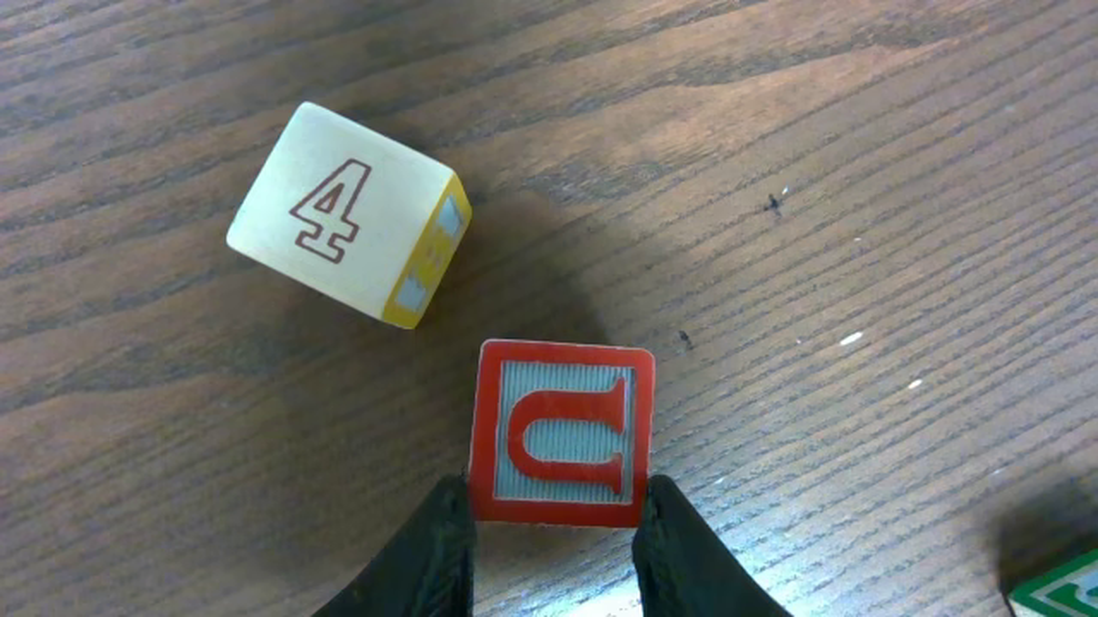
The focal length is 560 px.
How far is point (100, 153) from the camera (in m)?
0.12
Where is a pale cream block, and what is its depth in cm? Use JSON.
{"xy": [355, 213], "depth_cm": 9.5}
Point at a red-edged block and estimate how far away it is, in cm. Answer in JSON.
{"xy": [561, 420], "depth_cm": 9.1}
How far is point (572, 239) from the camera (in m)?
0.13
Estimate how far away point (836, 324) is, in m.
0.13
